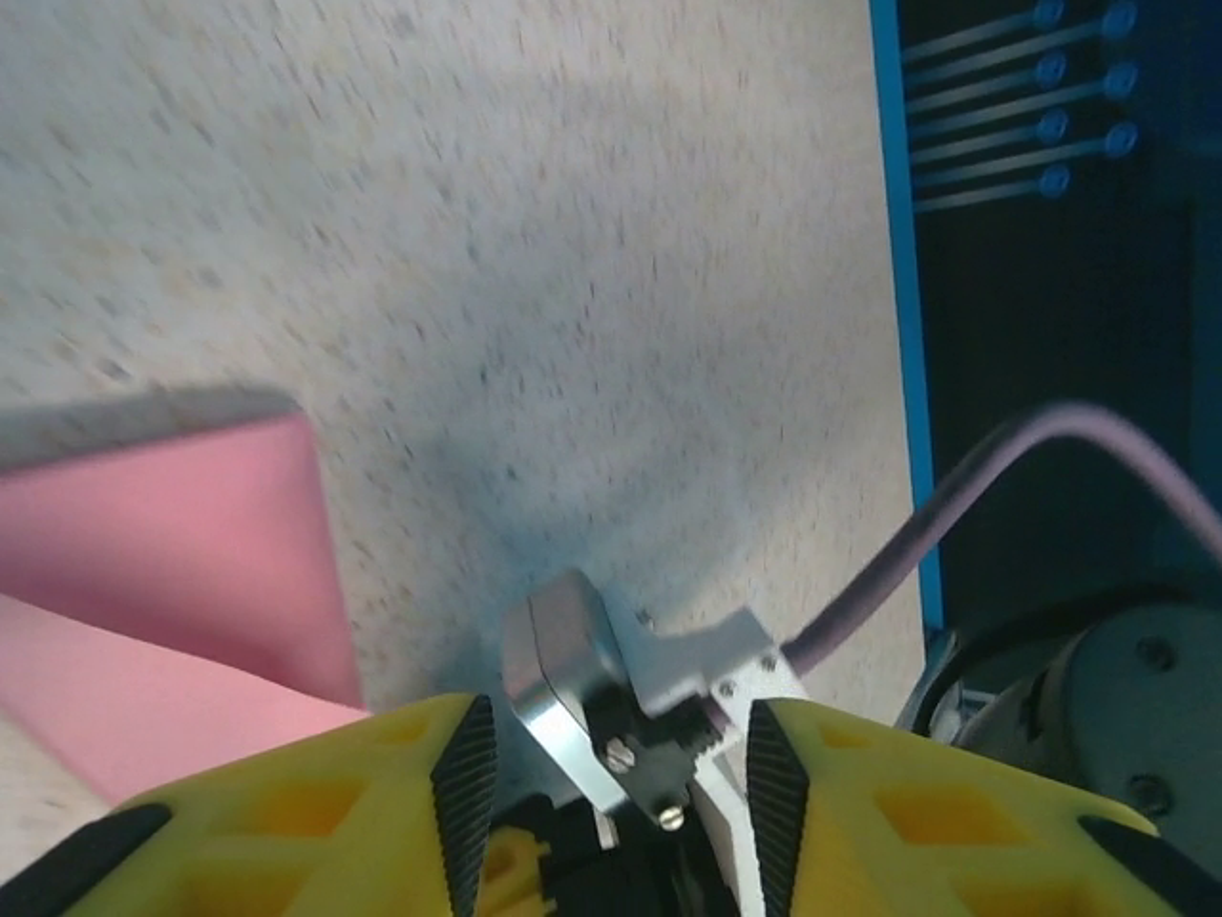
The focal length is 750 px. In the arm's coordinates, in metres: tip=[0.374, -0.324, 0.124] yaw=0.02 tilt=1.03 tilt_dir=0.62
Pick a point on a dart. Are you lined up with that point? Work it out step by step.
Dart: pixel (172, 554)
Where the gripper would land if lowered vertically: (208, 623)
Gap right in the image ≈ -0.008 m
Gap up in the image ≈ 0.016 m
Image right, in the arm's axes = (cos(yaw), sin(yaw)) = (cos(0.02), sin(0.02)) = (1.000, 0.020)
Image up, in the arm's axes = (-sin(yaw), cos(yaw)) = (-0.020, 1.000)
Move = gap right × image right + gap up × image up = -0.008 × (1.000, 0.020) + 0.016 × (-0.020, 1.000) = (-0.008, 0.016) m
Goal = tip + move = (0.374, -0.324) + (-0.008, 0.016) = (0.366, -0.308) m
Length of the move = √((-0.008)² + 0.016²) = 0.018 m
Lined up (within 0.02 m)? 0.018 < 0.02, so yes
